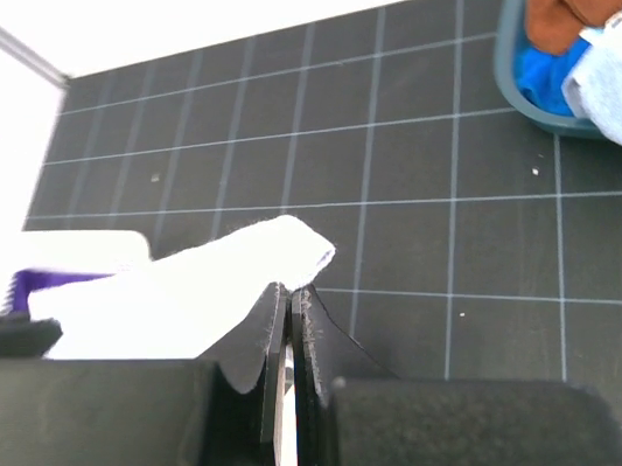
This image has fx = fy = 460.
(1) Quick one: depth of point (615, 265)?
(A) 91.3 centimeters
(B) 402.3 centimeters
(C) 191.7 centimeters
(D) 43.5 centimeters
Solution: D
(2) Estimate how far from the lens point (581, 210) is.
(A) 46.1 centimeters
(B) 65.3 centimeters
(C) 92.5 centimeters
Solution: A
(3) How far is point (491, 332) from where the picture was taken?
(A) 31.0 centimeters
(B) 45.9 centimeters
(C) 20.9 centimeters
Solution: B
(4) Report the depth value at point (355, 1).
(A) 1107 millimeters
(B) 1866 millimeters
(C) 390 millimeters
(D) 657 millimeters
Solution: D
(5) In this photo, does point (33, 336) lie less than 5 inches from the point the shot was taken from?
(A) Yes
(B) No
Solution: B
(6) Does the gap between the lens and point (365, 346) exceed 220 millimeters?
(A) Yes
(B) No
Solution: A
